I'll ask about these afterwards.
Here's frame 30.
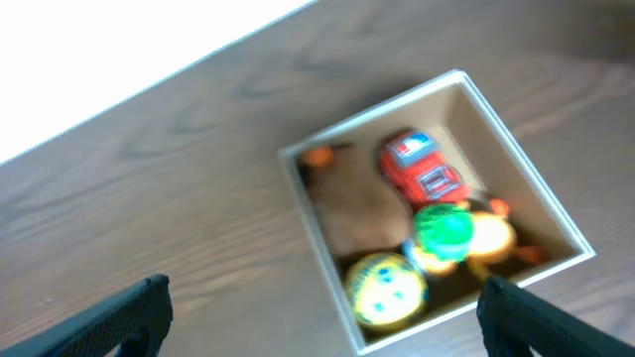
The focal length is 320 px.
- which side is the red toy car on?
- Right.
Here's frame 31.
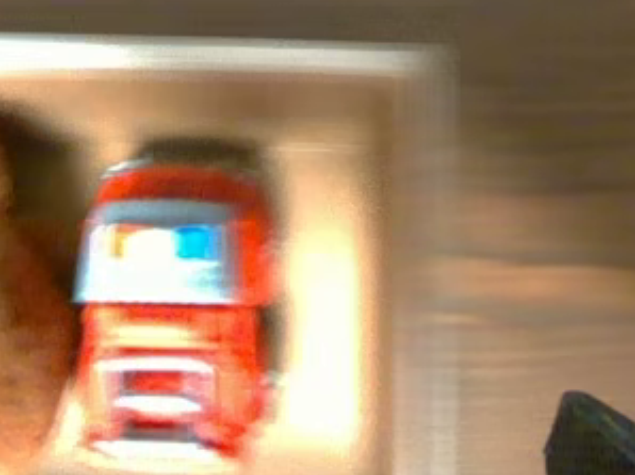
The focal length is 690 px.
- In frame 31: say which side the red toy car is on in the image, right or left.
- Left.
